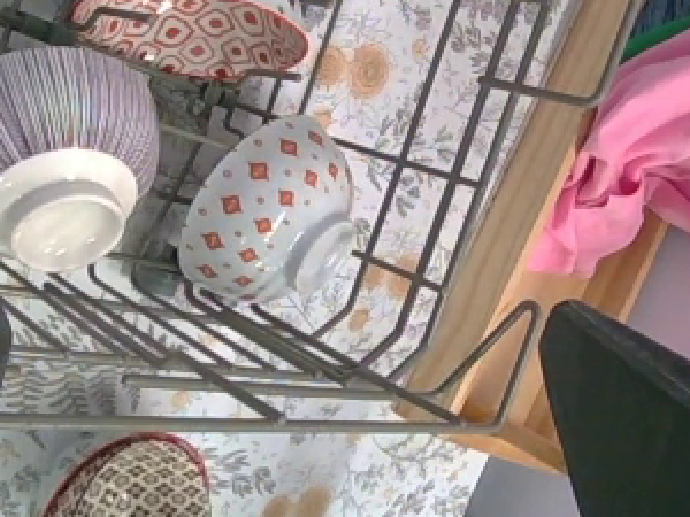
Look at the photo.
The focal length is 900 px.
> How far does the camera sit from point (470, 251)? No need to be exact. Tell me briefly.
About 782 mm.
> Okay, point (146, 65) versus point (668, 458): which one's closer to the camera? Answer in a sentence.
Point (668, 458) is closer to the camera.
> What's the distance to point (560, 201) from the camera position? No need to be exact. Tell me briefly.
Looks like 809 mm.
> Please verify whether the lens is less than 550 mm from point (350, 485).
No
